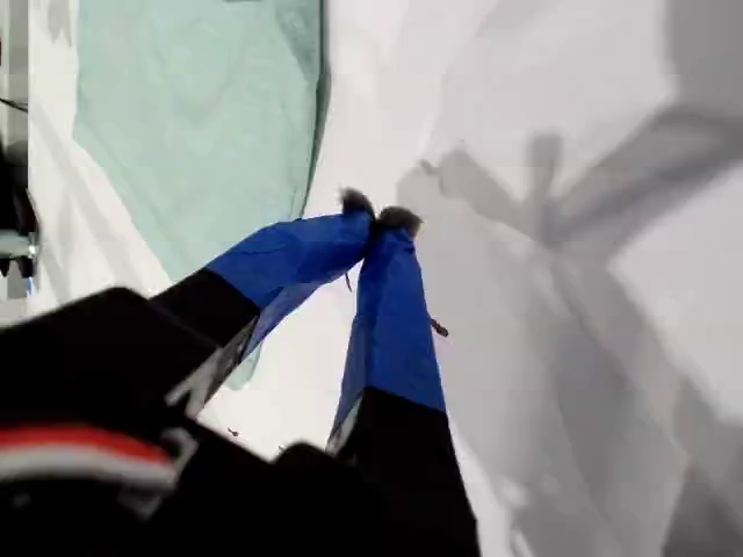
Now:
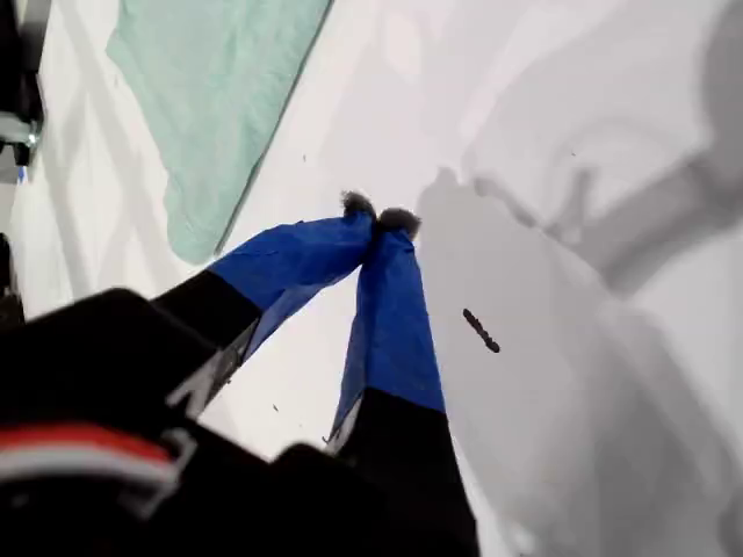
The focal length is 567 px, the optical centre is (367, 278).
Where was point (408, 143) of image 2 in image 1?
[330, 153]
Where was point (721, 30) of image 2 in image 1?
out of view
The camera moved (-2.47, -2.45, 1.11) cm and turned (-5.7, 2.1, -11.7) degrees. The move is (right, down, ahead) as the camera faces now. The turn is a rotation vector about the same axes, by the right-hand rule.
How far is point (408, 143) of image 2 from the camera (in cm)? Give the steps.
In image 1: (330, 153)
Lens distortion: small
Corrected for the turn = (330, 153) rotated by (5.7, -2.1, 11.7) degrees = (341, 85)
Parallax in x = 341 - 408 = -67 px
Pixels from centre = 341 - 367 = -26 px
Depth = (focal length × move right - pixels from centre × move ahead) / parallax = (567 × (-2.47) - (-26) × 1.11) / (-67) = (-1400.49 - (-28.86)) / (-67) = -1371.63 / (-67) = 20.5 cm
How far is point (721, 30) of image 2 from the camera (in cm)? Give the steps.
In image 1: out of view, so can't triangulate
Depth ≈ 13.2 cm
